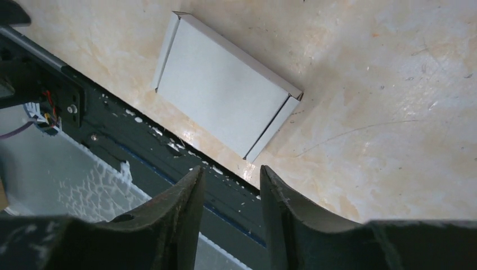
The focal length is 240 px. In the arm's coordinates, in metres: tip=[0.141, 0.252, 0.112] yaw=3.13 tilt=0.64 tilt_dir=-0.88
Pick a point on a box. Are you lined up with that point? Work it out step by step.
Box: at (239, 100)
Where the gripper would land if lowered vertically: (271, 129)
Gap right in the picture ≈ -0.031 m
Gap up in the picture ≈ 0.022 m
Picture right, in the arm's axes = (cos(yaw), sin(yaw)) = (cos(3.13), sin(3.13)) = (-1.000, 0.012)
Picture up, in the arm's axes = (-sin(yaw), cos(yaw)) = (-0.012, -1.000)
Move = gap right * picture right + gap up * picture up = -0.031 * (-1.000, 0.012) + 0.022 * (-0.012, -1.000) = (0.031, -0.022) m
New position = tip + move = (0.141, 0.252) + (0.031, -0.022) = (0.172, 0.230) m
Distance to move = sqrt(0.031^2 + (-0.022)^2) = 0.038 m
Lined up (within 0.02 m)? 0.038 >= 0.02, so no
